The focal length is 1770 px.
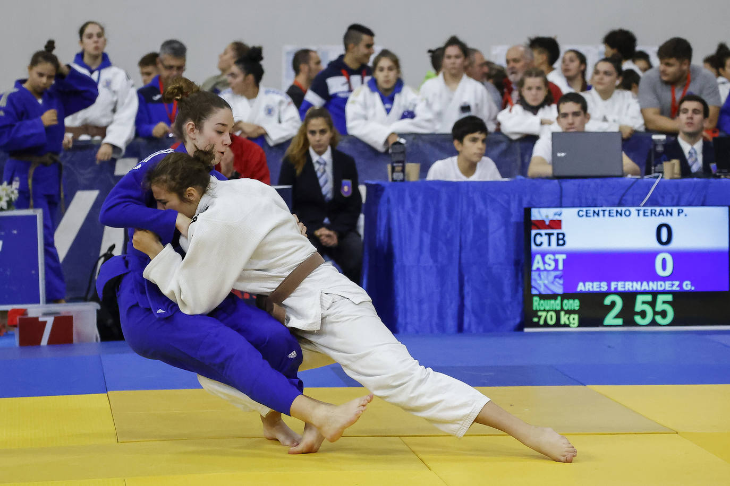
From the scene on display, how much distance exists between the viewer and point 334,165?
1264cm

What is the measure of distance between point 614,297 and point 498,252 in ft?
2.62

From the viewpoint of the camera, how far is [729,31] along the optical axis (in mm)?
22000

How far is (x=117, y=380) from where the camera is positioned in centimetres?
863

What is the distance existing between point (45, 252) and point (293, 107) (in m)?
3.12

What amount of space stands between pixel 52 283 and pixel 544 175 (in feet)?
11.7

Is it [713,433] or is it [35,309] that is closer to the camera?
[713,433]

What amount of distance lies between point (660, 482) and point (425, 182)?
647 centimetres

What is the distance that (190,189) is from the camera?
5805 mm

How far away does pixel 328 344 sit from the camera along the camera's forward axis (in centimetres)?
588

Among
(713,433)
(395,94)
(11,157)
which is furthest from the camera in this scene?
(395,94)

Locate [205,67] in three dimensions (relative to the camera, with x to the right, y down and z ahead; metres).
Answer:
(-1.82, -2.01, 20.25)

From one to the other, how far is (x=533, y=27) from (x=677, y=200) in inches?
394

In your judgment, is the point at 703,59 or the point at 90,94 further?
the point at 703,59

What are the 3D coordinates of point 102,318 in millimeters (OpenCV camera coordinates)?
(-1683, 482, 11320)

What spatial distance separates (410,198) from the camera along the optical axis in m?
11.5

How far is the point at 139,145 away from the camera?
13.8 metres

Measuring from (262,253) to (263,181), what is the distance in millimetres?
5545

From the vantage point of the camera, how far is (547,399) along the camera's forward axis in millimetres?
7578

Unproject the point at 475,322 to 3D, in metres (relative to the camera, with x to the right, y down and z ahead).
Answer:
(0.72, 0.52, 11.45)

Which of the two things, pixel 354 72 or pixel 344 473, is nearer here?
pixel 344 473

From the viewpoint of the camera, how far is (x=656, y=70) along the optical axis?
1551 centimetres

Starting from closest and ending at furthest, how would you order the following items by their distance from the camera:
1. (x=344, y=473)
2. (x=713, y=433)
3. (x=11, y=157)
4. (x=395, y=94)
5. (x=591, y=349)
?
(x=344, y=473)
(x=713, y=433)
(x=591, y=349)
(x=11, y=157)
(x=395, y=94)
